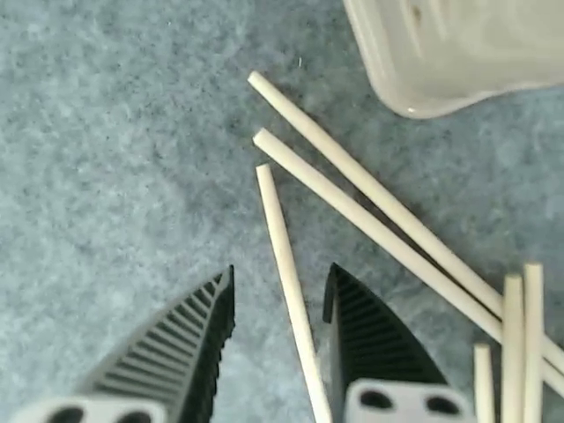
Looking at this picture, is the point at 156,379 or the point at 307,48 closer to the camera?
the point at 156,379

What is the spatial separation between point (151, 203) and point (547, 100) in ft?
0.434

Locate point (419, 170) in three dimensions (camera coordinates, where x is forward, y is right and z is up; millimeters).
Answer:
(129, 44, 13)

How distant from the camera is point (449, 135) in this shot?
12.5 centimetres

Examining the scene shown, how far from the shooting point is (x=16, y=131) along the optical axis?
0.143 metres

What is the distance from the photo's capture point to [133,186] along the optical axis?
142 mm

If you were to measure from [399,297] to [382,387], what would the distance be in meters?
0.065

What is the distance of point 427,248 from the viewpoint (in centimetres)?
13.2

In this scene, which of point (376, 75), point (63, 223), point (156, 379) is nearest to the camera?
point (156, 379)

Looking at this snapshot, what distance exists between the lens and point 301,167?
0.130 m

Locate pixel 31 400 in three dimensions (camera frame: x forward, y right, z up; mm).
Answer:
(166, -105, -79)

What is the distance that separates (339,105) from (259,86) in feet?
0.087

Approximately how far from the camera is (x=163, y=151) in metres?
0.138

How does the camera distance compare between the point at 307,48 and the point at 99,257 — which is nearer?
the point at 307,48

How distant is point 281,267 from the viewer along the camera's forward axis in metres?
0.140

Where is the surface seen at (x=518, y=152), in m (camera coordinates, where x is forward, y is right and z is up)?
(0.124, 0.073, 0.019)

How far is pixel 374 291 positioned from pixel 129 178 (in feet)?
0.311

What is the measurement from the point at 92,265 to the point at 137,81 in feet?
0.228

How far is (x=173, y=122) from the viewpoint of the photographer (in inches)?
5.33

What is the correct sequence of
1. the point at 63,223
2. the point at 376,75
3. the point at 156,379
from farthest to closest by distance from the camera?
the point at 63,223
the point at 376,75
the point at 156,379

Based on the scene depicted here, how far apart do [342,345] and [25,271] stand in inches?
5.10

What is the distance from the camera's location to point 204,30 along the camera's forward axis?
12.8cm

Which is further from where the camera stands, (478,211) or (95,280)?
(95,280)
